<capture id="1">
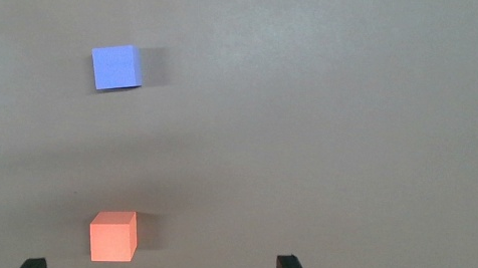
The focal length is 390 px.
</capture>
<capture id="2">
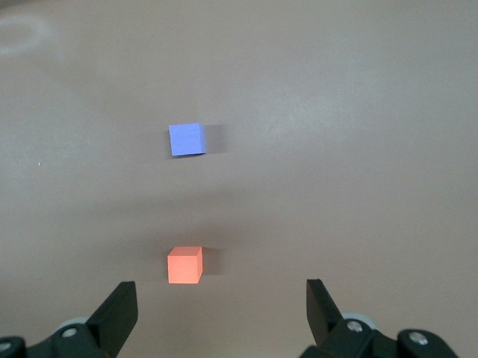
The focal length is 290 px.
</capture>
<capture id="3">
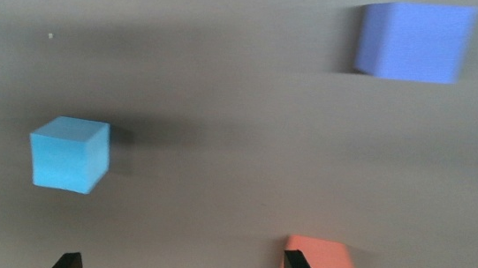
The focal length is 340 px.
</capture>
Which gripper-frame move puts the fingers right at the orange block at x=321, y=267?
Using the gripper's own axes, the move from the fingertips to the orange block at x=321, y=267 is 13.7 centimeters right, 10.9 centimeters down and 19.2 centimeters forward.
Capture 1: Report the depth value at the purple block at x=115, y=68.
Looking through the camera, the purple block at x=115, y=68 is about 56.4 centimeters away.
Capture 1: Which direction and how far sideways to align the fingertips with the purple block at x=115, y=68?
The sideways correction needed to align the end effector with the purple block at x=115, y=68 is 9.2 centimeters left.
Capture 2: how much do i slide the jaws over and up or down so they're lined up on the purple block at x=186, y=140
To center the purple block at x=186, y=140 on the tool axis, the gripper moves 9.2 centimeters left and 9.0 centimeters up.
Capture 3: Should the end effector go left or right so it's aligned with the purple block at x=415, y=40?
The side of the gripper that the purple block at x=415, y=40 is on is the right.
